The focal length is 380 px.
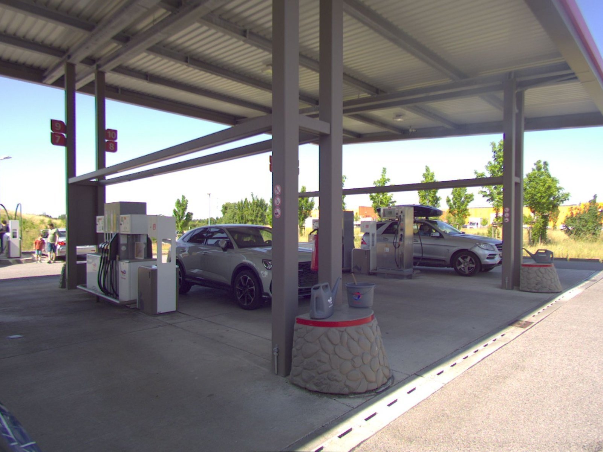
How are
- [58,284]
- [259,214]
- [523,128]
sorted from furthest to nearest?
1. [259,214]
2. [58,284]
3. [523,128]

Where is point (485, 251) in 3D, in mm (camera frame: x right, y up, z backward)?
(5231, -687, -10748)

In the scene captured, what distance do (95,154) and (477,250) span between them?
1079 centimetres

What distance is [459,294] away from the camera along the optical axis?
826cm

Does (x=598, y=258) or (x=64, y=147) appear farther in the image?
(x=598, y=258)

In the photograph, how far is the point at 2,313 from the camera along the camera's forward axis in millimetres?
6742

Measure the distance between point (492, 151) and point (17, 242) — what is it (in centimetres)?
2518

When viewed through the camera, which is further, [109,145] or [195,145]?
[109,145]

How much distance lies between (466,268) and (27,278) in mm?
13509

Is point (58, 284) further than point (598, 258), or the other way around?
point (598, 258)

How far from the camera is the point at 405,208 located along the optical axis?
10638 mm

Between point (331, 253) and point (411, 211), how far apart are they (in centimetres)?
741

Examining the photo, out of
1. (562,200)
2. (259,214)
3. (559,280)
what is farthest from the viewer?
(259,214)

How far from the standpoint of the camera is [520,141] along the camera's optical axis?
29.6 ft

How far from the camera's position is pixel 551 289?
26.7 feet

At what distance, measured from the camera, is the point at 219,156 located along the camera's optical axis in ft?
18.6

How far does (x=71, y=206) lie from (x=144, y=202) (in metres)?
3.07

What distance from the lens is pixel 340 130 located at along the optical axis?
4.14 metres

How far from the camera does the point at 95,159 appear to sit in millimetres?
9641

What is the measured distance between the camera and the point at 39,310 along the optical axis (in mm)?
6985

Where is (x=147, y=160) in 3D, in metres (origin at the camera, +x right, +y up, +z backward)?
(-2.41, 1.00, -5.86)

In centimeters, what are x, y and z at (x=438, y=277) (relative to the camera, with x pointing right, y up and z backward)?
(404, -147, -1116)

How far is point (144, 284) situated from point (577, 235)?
3109 centimetres
